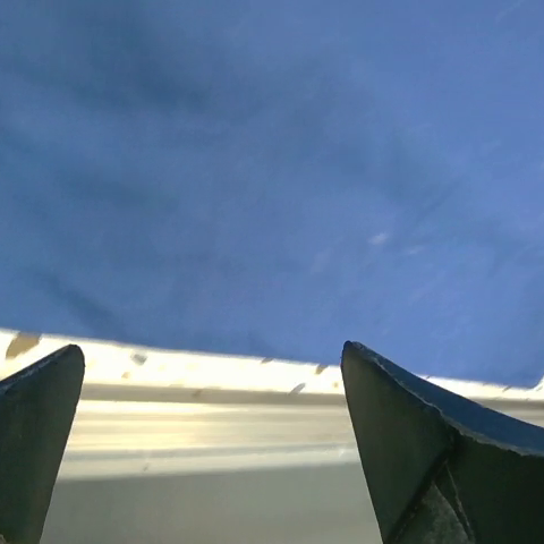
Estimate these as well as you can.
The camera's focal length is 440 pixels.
In 3D, how far are the fingertips from the blue cloth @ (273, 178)?
about 0.157 m
